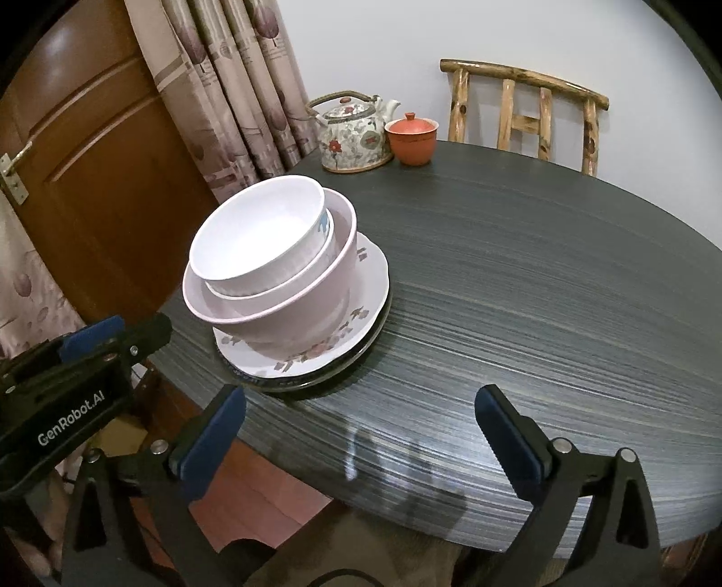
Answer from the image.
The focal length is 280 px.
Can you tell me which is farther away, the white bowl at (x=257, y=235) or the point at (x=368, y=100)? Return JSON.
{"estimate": "point at (x=368, y=100)"}
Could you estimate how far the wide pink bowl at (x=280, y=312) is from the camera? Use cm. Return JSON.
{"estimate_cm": 16.1}
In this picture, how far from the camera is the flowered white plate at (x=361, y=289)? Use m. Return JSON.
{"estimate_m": 0.247}
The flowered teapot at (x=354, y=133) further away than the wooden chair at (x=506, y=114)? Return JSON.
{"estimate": false}
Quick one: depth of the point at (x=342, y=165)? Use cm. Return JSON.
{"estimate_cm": 43.3}
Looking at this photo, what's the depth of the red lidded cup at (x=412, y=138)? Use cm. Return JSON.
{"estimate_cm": 36.7}
